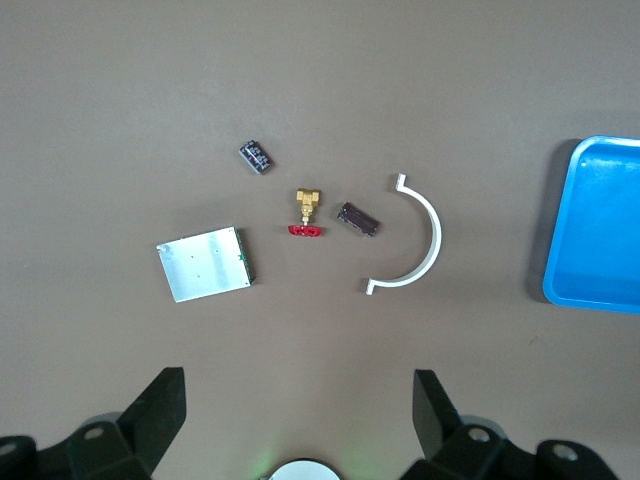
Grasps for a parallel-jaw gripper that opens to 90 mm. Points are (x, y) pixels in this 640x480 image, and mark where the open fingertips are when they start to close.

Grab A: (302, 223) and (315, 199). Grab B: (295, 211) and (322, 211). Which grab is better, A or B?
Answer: B

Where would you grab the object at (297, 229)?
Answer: [[295, 210], [319, 213]]

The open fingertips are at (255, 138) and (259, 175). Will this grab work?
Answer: Yes

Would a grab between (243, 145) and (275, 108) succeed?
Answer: No

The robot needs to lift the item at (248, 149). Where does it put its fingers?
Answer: [[244, 167], [269, 147]]

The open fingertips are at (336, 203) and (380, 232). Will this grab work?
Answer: Yes

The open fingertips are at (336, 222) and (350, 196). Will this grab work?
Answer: Yes

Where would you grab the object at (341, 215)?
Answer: [[350, 230], [365, 206]]

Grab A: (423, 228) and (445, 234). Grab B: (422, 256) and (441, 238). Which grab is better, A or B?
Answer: A

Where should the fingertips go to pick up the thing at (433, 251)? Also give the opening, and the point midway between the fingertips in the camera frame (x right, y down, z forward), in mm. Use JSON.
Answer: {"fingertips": [[422, 244], [442, 248]], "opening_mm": 33, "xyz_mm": [177, 4, 627]}

